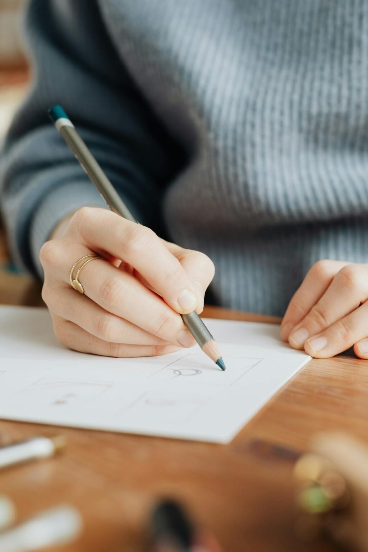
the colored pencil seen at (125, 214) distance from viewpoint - 39.1 cm
